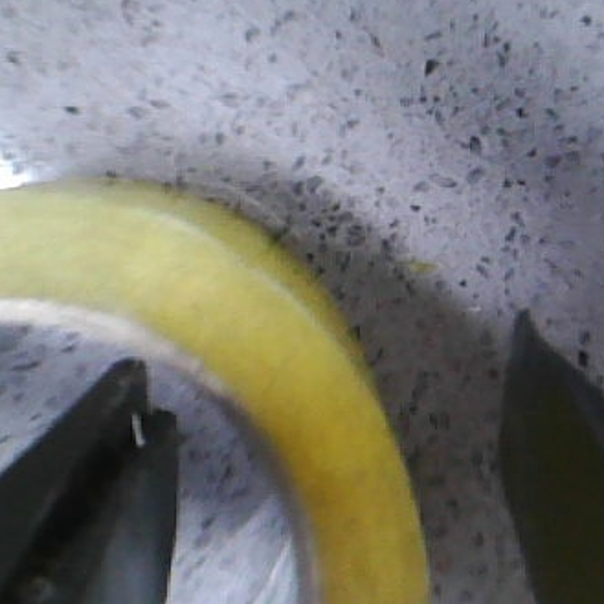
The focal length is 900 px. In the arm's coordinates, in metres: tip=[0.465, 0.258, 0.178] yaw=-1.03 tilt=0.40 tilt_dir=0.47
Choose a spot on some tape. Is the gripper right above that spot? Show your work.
Tape: pixel (131, 254)
Going straight down, the gripper lands at: (338, 416)
Error right in the picture ≈ -0.026 m
Error up in the picture ≈ 0.023 m
Picture right, in the arm's axes = (cos(yaw), sin(yaw)) = (cos(-1.03), sin(-1.03)) = (0.515, -0.857)
Picture up, in the arm's axes = (-sin(yaw), cos(yaw)) = (0.857, 0.515)
Move = error right · picture right + error up · picture up = -0.026 · (0.515, -0.857) + 0.023 · (0.857, 0.515) = (0.006, 0.034) m
New position = tip + move = (0.465, 0.258) + (0.006, 0.034) = (0.471, 0.292) m
Length of the move = √(0.006² + 0.034²) = 0.035 m
Lined up (within 0.02 m)? 0.035 ≥ 0.02, so no
